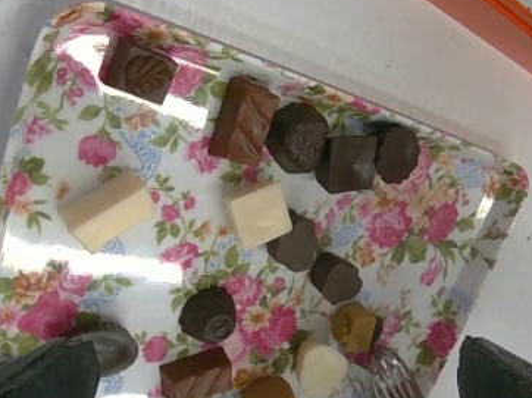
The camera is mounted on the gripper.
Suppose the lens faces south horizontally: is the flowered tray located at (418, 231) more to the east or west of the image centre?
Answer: west
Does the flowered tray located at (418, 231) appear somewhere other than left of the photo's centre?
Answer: yes
